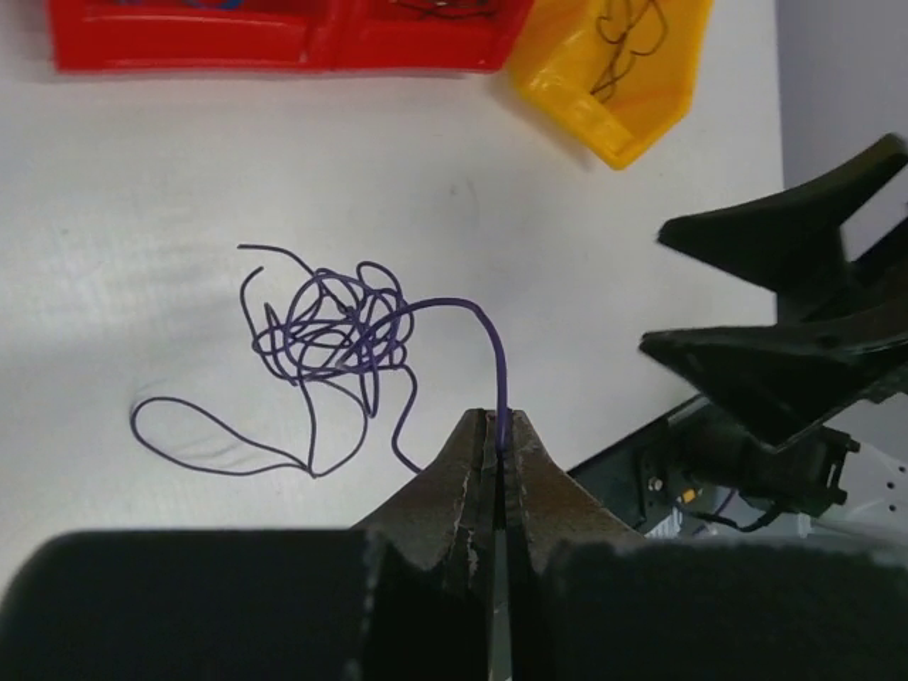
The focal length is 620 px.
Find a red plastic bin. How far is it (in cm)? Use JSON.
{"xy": [112, 34], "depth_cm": 24.6}
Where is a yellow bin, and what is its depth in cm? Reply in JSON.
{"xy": [606, 56], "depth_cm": 49.8}
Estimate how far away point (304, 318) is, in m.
0.35
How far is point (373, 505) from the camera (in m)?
0.39
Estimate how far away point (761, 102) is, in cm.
68.5
